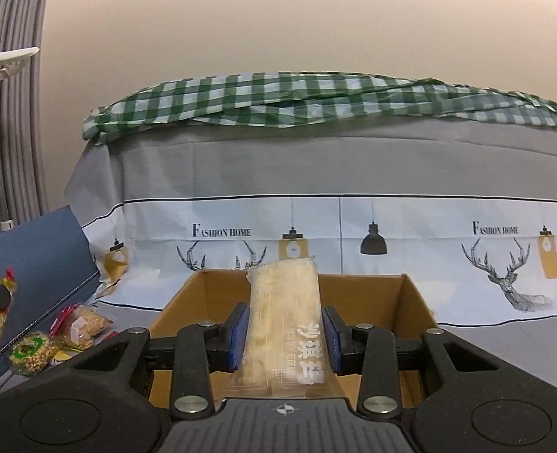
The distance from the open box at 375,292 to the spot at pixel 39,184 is 1.130 m.
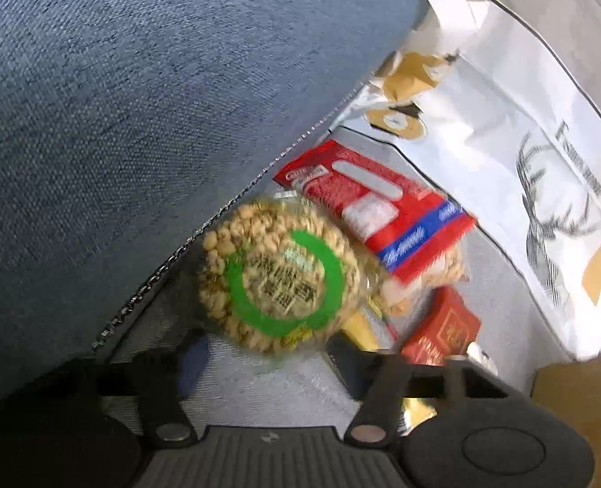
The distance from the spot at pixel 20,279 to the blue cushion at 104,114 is 0.037 m.
